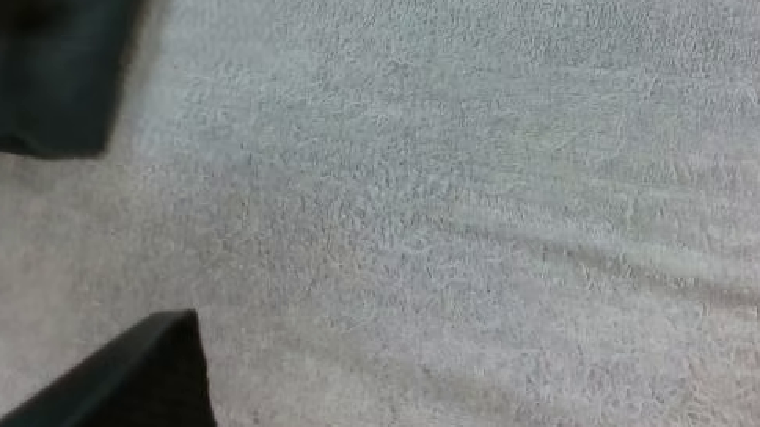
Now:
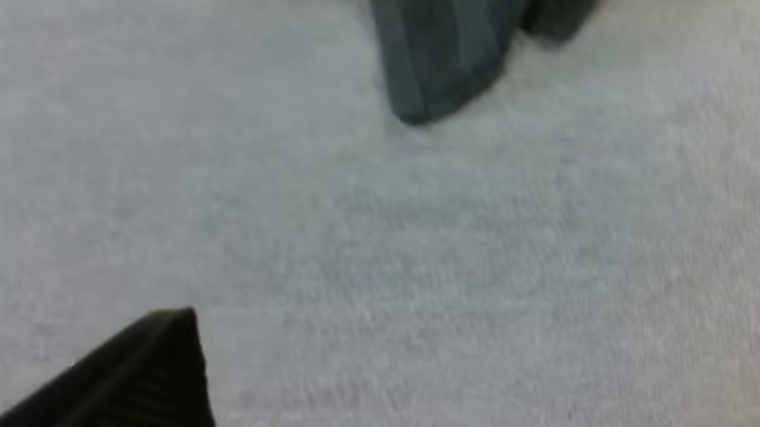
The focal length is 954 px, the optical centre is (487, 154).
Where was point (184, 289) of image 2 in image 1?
[544, 43]
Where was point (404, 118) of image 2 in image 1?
out of view
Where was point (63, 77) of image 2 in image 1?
out of view
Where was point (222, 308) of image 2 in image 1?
[582, 68]
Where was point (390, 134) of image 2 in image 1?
out of view
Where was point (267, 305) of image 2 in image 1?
[635, 71]
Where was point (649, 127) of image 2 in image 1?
out of view
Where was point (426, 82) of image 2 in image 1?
out of view
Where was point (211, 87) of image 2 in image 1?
out of view
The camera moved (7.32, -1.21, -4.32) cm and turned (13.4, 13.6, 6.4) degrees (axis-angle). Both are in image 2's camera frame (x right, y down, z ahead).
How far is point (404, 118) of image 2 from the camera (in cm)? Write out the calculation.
Match in image 1: out of view, so can't triangulate
Depth by eye ~ 50.9 cm
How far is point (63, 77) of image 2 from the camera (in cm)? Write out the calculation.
Match in image 1: out of view, so can't triangulate
Depth by eye ~ 57.6 cm
